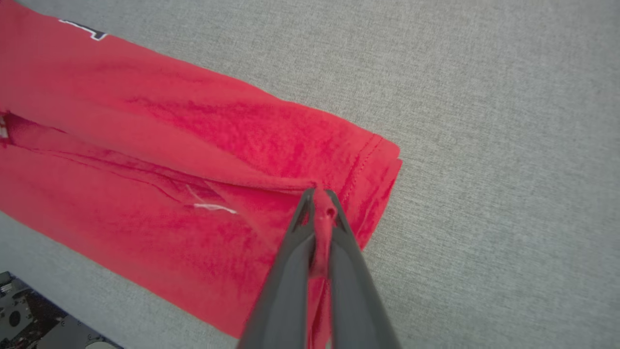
Q1. Depth of the surface at [355, 95] from the viewer? (in centimetres) Just the number.
A1. 14.6

Q2. Let me know the depth of the surface at [335, 81]. (in centimetres) Just the number.
A2. 14.8

Q3. How far from the surface at [335, 81] is the surface at [103, 44]? (in centimetres) Just the number.
A3. 17.2

Q4. The surface at [169, 258]: more than 35 cm from the lens or not? Return a boolean.
A4. False

Q5. Give me the depth of the surface at [110, 215]. (in centimetres) Just the number.
A5. 14.9

Q6. For this image, is the surface at [325, 106] less than 29 cm away from the camera? Return a boolean.
A6. True

Q7. Which is further off, the surface at [256, 181] or the surface at [103, 44]?
A7. surface at [103, 44]

